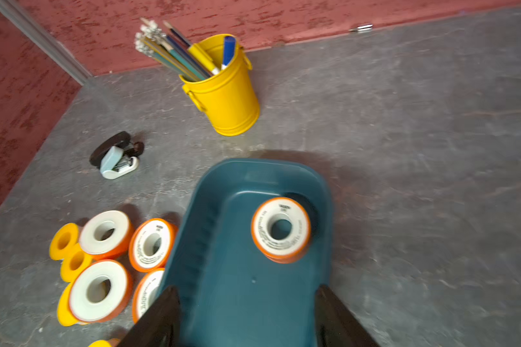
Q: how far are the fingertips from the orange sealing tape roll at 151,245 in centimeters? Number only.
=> 27.9
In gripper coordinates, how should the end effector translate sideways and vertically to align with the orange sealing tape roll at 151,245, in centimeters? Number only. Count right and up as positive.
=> -14.1, -14.9
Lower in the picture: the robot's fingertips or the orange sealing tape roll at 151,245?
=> the robot's fingertips
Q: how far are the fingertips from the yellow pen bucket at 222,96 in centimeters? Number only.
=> 26.9
